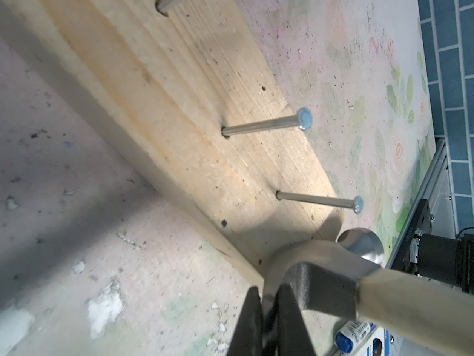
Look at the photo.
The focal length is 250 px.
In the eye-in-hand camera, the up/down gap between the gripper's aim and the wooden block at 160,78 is 6.6 cm up.
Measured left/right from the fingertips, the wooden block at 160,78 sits 4.2 cm left.
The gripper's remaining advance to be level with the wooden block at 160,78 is 3.6 cm.
